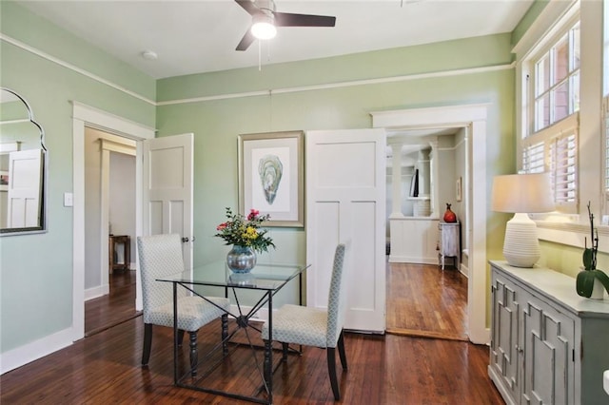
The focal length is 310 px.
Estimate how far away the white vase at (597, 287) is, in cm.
136.4
